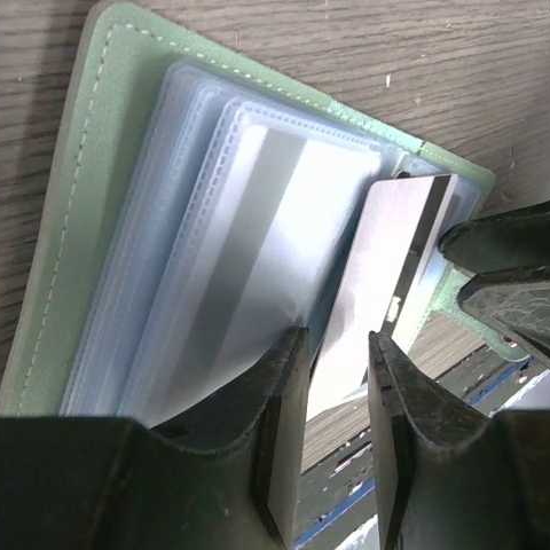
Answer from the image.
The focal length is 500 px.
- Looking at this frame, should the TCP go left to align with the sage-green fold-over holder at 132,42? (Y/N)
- Y
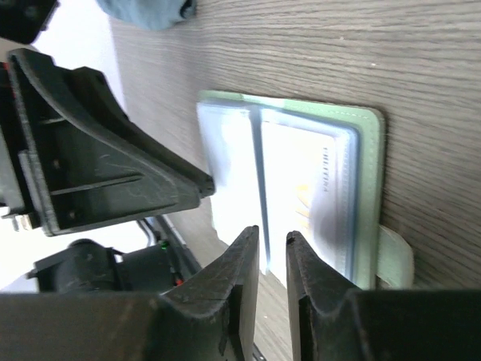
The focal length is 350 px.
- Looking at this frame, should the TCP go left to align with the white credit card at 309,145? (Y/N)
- N
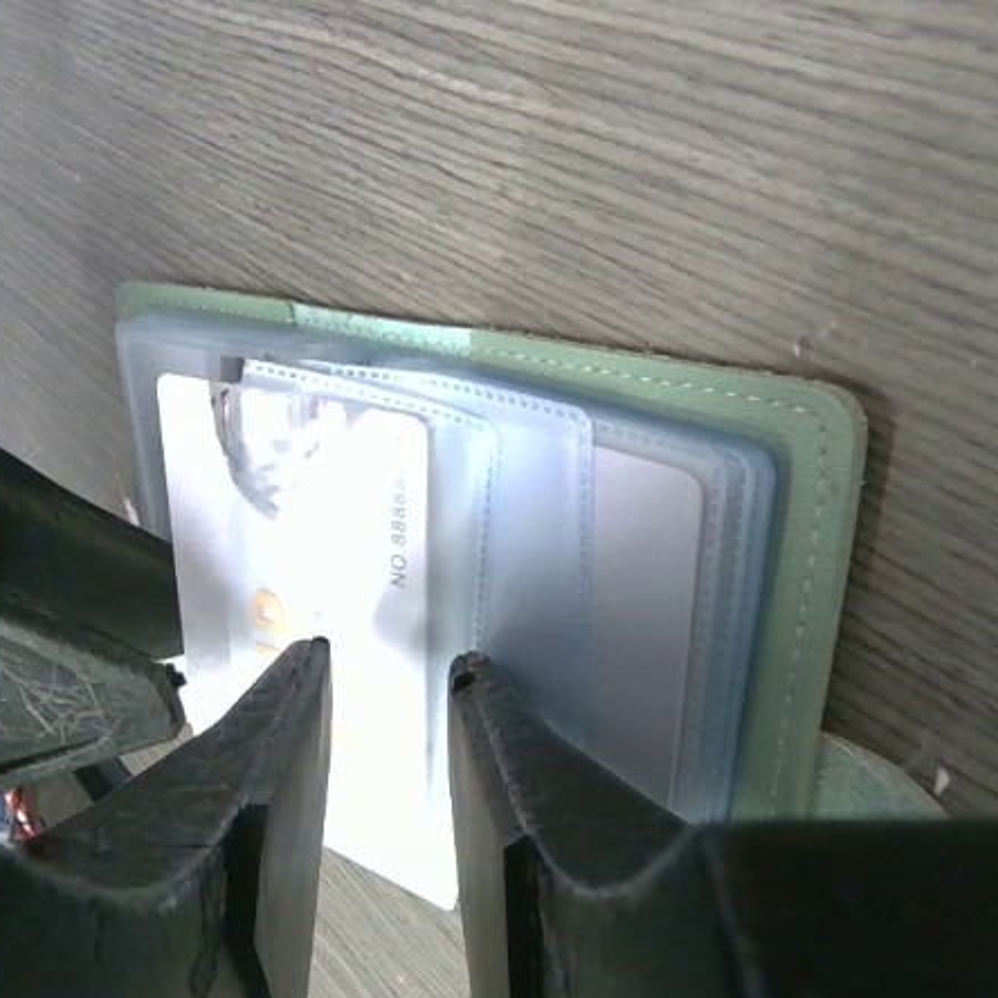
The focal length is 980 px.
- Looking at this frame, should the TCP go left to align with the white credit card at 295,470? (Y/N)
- Y
